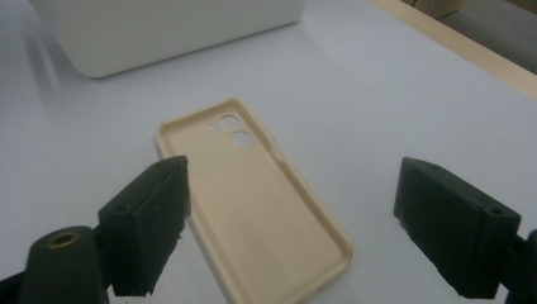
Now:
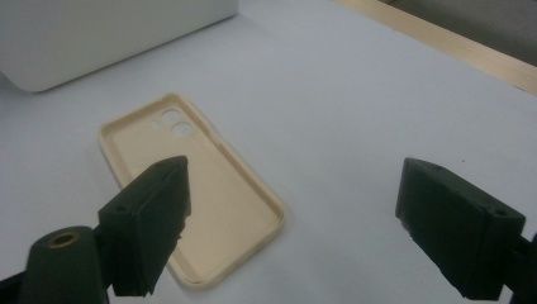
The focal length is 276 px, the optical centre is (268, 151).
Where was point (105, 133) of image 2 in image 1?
[162, 133]
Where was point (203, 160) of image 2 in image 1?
[263, 176]
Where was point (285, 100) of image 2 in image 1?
[350, 122]
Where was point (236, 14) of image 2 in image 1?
[298, 21]
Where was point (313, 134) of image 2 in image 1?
[380, 164]
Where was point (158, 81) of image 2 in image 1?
[218, 83]
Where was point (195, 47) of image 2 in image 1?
[256, 51]
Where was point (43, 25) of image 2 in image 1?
[116, 13]
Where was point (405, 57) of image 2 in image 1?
[478, 91]
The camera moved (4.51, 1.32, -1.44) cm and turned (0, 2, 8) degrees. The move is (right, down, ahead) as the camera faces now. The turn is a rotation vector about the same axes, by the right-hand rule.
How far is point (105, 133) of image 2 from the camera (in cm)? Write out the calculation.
Same point in image 1: (162, 133)
Lens distortion: small
With the camera's turn undone = (162, 133) rotated by (0, -2, -8) degrees = (149, 149)
Shift in x = 149 − 105 = 44 px
Pixels from centre = 149 − 268 = -119 px
Depth = (focal length × move right − pixels from centre × move ahead) / shift = (276 × 4.51 − (-119) × (-1.44)) / 44 = (1244.76 − 171.36) / 44 = 1073.4 / 44 = 24.4 cm
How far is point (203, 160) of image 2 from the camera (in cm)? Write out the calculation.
Same point in image 1: (263, 176)
Lens distortion: small
With the camera's turn undone = (263, 176) rotated by (0, -2, -8) degrees = (257, 177)
Shift in x = 257 − 203 = 54 px
Pixels from centre = 257 − 268 = -11 px
Depth = (focal length × move right − pixels from centre × move ahead) / shift = (276 × 4.51 − (-11) × (-1.44)) / 54 = (1244.76 − 15.84) / 54 = 1228.92 / 54 = 22.8 cm
